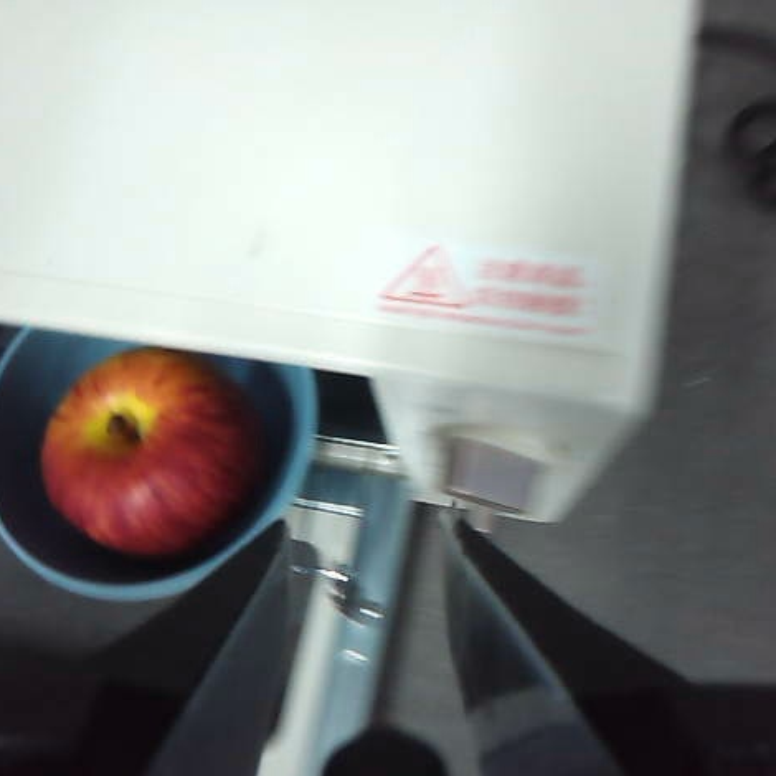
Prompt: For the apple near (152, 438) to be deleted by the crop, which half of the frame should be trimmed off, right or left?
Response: Left.

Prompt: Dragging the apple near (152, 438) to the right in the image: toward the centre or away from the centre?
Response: Toward the centre.

